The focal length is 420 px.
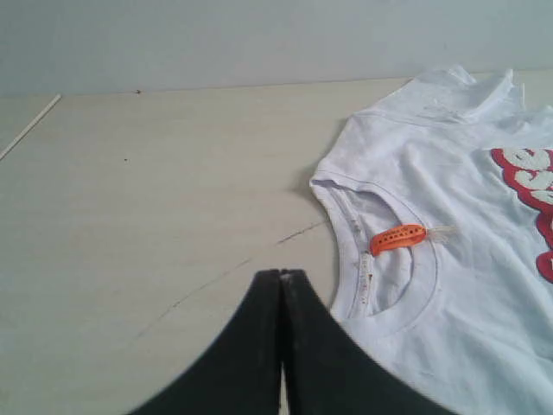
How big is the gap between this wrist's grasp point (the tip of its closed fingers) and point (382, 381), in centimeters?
5.6

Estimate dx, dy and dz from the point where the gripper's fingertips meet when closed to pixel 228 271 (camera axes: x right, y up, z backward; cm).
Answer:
(-4.1, -3.8, -23.8)

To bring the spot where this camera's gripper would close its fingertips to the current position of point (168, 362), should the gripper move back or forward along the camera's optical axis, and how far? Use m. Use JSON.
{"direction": "forward", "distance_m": 0.175}

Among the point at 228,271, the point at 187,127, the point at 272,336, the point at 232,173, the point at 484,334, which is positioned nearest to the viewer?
the point at 272,336

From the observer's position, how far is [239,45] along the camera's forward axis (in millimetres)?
630

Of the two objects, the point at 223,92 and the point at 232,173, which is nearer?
the point at 232,173

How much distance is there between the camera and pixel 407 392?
6.3cm

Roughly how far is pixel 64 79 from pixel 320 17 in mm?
400

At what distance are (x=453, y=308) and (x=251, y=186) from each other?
22.9 cm

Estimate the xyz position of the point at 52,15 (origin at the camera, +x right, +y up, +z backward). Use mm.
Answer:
(-310, 241, -598)

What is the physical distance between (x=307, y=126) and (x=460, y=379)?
355 millimetres

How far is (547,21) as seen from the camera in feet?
2.004

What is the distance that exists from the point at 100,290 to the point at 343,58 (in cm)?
47.6

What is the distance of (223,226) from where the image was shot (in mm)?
404

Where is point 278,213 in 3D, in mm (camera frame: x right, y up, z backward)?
(3, -24, -415)

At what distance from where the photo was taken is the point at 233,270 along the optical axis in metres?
0.359

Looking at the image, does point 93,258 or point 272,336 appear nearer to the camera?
point 272,336

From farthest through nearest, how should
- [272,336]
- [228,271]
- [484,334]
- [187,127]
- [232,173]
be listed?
[187,127]
[232,173]
[228,271]
[484,334]
[272,336]

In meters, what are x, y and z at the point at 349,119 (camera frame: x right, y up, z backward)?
(0.097, 0.089, -0.554)

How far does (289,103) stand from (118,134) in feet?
0.786

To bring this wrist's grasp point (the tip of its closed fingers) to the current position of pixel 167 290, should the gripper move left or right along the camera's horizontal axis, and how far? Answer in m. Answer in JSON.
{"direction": "left", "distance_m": 0.089}

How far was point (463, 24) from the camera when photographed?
2.015 feet

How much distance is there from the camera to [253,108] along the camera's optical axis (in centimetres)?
60.9

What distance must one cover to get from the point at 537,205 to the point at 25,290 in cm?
45.4

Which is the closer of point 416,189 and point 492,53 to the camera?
point 416,189

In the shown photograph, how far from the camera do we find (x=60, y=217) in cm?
43.4

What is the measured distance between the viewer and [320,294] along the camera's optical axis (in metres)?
0.333
